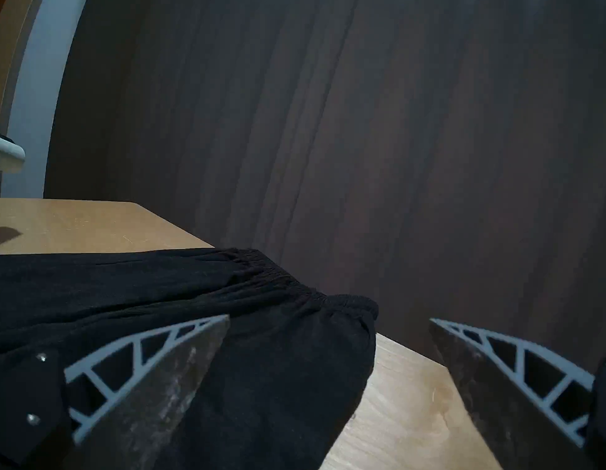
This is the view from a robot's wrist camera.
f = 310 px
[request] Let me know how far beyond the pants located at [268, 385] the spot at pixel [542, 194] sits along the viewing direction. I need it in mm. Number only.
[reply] 526
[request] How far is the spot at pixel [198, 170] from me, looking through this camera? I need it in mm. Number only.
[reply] 1624
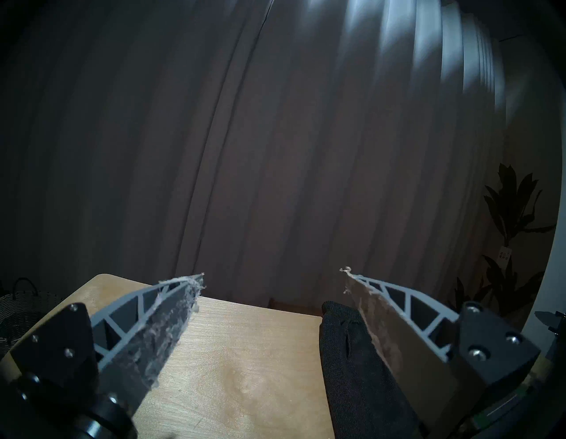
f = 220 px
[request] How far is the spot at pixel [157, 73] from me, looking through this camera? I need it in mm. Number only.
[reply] 834
